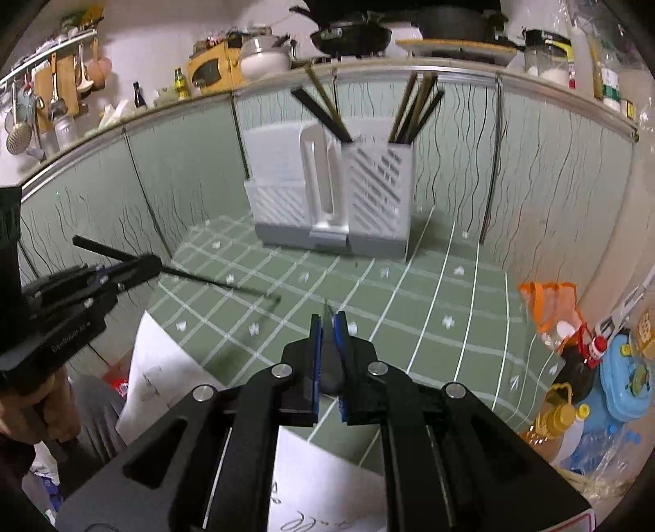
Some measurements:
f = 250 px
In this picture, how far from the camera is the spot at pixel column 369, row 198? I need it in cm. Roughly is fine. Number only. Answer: 30
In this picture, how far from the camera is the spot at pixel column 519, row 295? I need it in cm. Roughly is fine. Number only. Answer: 26
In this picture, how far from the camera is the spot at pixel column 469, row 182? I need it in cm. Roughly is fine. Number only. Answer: 56
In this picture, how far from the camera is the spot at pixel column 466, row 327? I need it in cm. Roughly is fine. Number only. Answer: 24
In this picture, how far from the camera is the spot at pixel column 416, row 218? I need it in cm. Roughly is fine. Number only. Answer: 43
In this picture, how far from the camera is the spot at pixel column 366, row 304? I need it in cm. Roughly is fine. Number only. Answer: 29
